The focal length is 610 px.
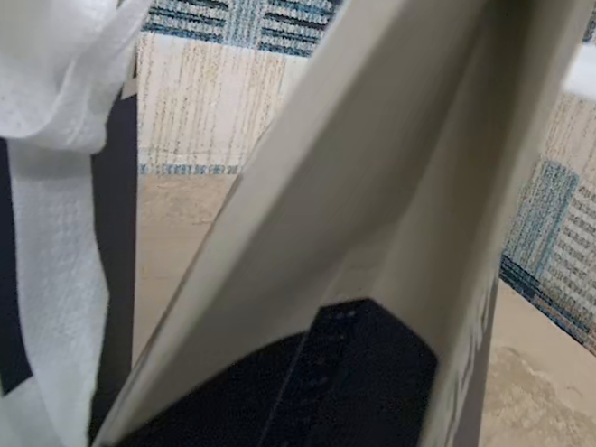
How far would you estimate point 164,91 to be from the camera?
1.830 feet

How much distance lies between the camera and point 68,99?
11.9cm

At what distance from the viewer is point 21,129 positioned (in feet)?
0.373

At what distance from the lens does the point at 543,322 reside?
49.8cm

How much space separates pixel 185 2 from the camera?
1.729 feet

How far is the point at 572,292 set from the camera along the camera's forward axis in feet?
1.872
